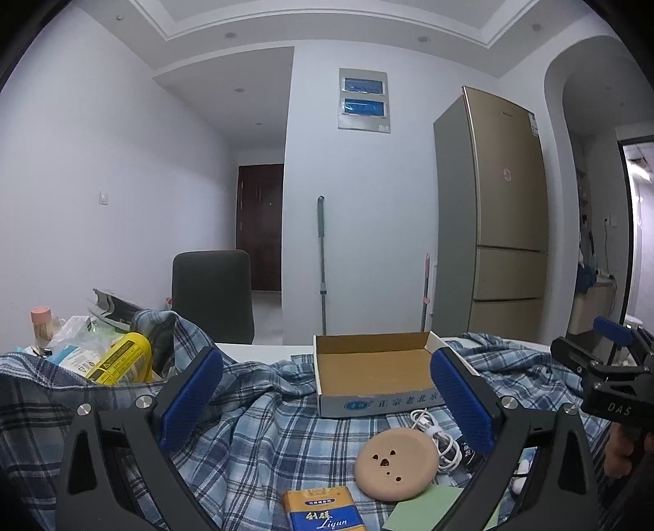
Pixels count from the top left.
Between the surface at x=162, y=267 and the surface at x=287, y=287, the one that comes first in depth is the surface at x=287, y=287.
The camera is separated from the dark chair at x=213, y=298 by 1006 mm.
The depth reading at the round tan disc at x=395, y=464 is 181 mm.
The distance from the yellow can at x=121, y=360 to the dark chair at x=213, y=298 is 867 mm.
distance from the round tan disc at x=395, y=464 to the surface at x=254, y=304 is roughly 3575 mm
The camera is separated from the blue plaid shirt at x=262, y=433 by 234 mm.
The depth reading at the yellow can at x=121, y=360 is 184 mm.
